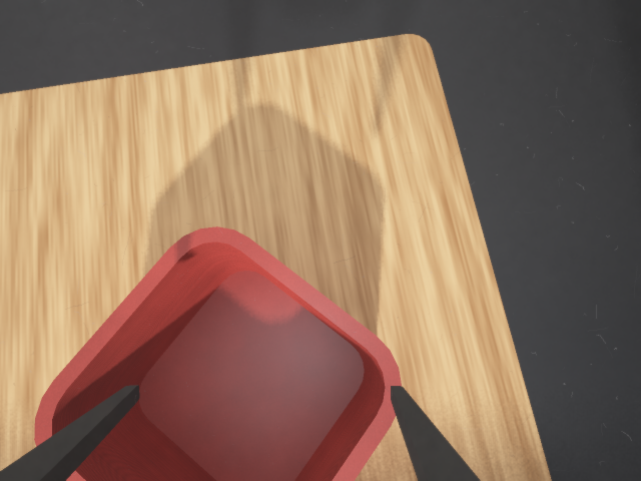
Q: Of the spot at (545, 477) and the bin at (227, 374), which do my fingertips lie closer to?
A: the bin
Q: Aligning with the spot at (569, 437). Lateral correction? Vertical correction (cm)?
A: 16.5 centimeters to the right and 7.5 centimeters down
Q: What depth does the camera see the spot at (4, 271) at (cm)?
A: 25.6 centimeters
Q: Left or right: where is the spot at (4, 271) relative to the jaws?
A: left
Q: By how much should the gripper move forward to bring its tips level with the spot at (569, 437) (cm)?
A: 9.6 centimeters
Q: How far vertically does the spot at (4, 271) sit from the gripper's forward line, in the gripper's own frame (cm)?
A: 1.8 centimeters up
